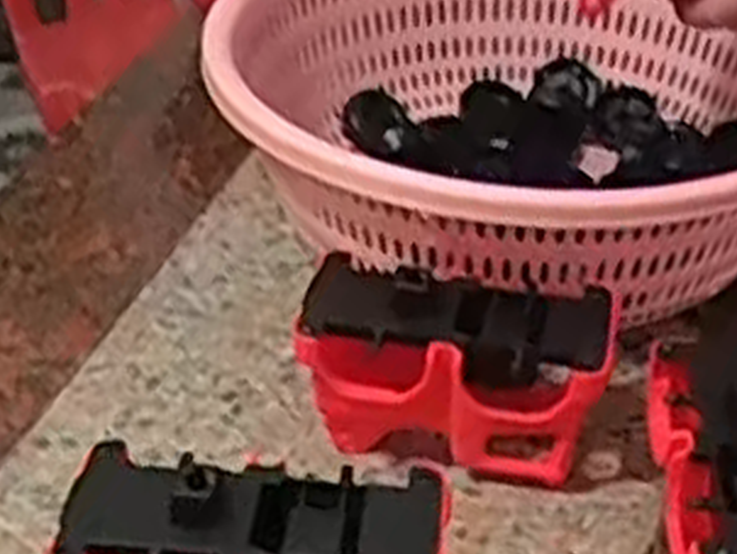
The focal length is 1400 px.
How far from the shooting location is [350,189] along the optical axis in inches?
28.64

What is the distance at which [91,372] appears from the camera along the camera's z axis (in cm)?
80.1

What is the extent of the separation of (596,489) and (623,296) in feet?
0.38

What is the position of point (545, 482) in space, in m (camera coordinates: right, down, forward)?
(0.090, 0.104, 0.705)

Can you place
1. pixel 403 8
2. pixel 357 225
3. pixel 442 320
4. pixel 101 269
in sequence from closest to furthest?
pixel 442 320, pixel 357 225, pixel 101 269, pixel 403 8

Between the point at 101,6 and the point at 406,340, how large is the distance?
152.9 cm

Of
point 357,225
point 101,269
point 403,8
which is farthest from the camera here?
point 403,8

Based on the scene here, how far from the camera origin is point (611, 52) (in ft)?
3.34

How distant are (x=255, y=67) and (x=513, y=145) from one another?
7.27 inches

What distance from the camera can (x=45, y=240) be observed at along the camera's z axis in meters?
0.91

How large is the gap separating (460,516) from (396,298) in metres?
0.12

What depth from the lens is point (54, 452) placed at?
744 mm

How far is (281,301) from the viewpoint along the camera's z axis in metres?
0.85

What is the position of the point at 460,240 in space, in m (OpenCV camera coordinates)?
(0.048, -0.019, 0.733)

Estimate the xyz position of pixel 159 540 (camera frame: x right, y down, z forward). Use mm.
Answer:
(-83, 106, 568)

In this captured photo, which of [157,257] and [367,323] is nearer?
[367,323]

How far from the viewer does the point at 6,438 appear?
2.467 ft

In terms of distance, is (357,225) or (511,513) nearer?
(511,513)

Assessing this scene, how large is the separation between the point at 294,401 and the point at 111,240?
8.17 inches

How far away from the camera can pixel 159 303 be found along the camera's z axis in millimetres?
852

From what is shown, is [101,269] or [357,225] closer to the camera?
[357,225]

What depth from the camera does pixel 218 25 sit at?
2.820 feet

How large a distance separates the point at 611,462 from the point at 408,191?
17.9cm
